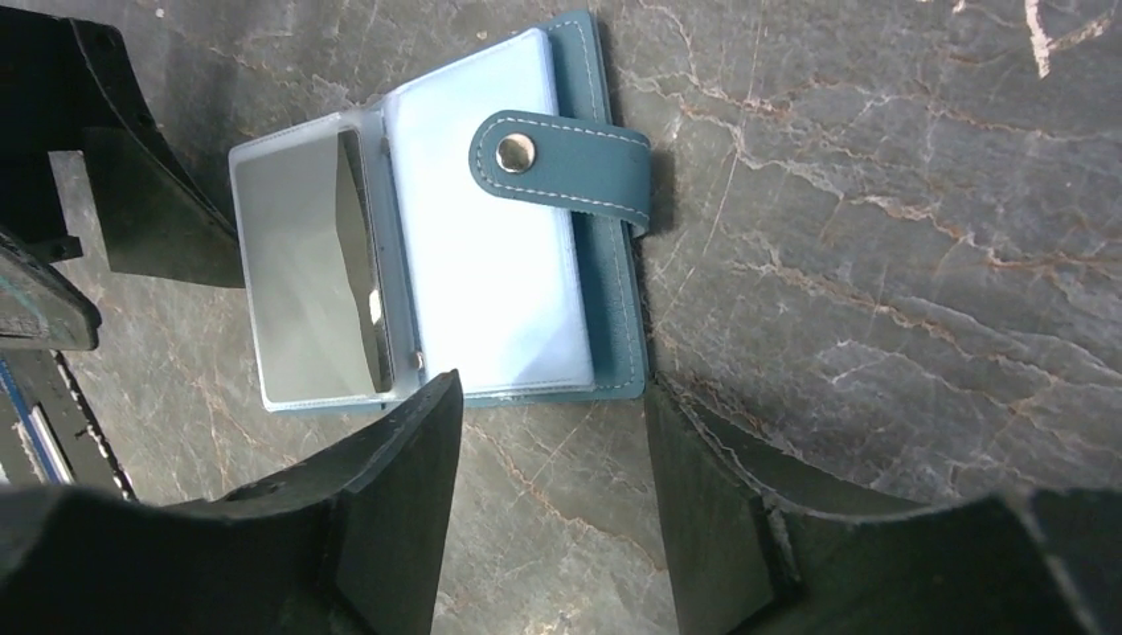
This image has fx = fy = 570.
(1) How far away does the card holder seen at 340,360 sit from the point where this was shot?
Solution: Maybe 18.9 cm.
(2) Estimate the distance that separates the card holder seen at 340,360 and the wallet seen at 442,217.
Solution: ~6.1 cm
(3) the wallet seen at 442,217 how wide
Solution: Maybe 10.0 cm.
